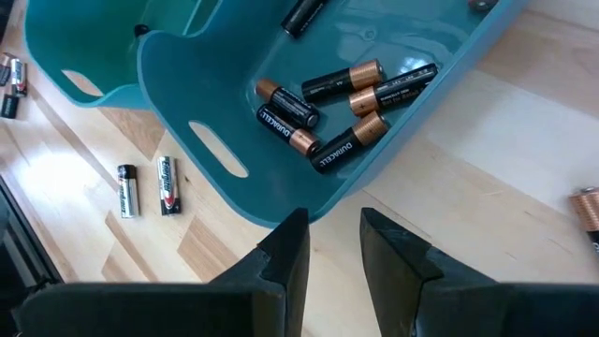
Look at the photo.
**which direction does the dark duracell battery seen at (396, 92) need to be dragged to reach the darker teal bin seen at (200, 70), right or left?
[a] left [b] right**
a

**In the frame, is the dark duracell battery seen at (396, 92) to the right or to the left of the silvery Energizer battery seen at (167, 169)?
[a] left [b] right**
b

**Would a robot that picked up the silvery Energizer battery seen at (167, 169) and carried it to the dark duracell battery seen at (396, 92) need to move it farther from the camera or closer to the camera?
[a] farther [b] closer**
b

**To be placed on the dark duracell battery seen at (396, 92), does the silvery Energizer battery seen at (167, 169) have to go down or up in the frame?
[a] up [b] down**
a

